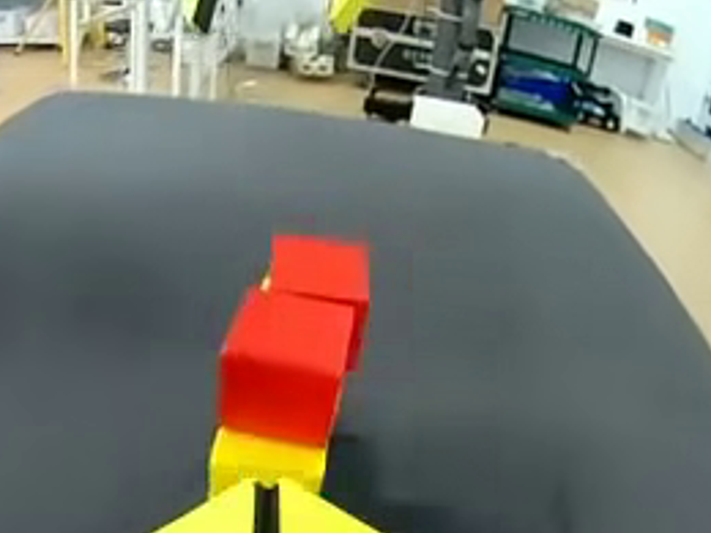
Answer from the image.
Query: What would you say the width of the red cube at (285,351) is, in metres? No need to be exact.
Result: about 0.03 m
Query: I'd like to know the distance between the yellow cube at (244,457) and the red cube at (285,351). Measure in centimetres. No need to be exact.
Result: about 4 cm
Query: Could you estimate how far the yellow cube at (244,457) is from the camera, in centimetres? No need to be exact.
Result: about 15 cm
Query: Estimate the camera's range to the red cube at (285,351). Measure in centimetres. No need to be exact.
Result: about 14 cm
